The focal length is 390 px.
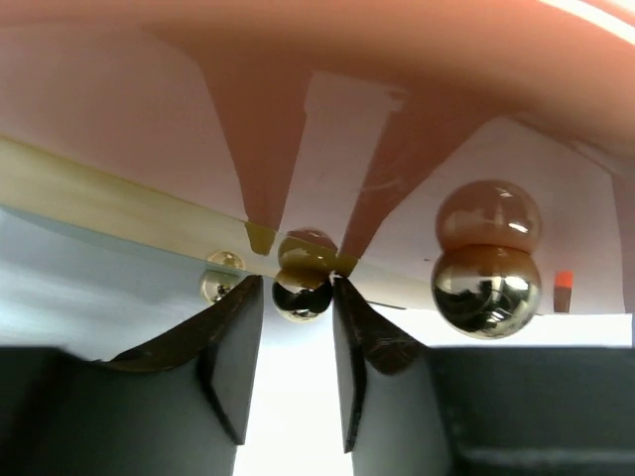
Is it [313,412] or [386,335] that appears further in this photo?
[313,412]

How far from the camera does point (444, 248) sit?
10.3 cm

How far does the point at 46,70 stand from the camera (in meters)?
0.071

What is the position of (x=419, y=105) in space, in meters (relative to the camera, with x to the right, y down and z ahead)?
(0.018, -0.022, 0.063)

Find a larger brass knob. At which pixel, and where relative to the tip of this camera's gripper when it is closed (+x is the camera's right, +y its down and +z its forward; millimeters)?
(486, 287), offset (45, -7, -62)

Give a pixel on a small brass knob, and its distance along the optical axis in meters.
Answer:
(302, 299), 0.145 meters

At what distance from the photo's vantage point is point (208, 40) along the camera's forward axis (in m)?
0.060

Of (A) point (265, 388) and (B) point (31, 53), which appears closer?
(B) point (31, 53)

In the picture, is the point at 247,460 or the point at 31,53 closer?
the point at 31,53

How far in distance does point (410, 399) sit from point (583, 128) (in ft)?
0.168

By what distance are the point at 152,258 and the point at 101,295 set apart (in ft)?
0.118

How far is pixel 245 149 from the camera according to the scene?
0.276ft

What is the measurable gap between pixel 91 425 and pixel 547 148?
0.252 ft

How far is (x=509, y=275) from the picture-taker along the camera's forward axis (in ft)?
0.285

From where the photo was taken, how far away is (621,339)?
26.52 inches

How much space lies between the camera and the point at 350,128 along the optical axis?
2.80 inches

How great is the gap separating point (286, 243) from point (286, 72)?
7.6cm

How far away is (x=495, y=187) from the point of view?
7.8 centimetres

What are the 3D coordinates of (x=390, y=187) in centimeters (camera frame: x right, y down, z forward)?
(1.8, -1.2, 8.7)
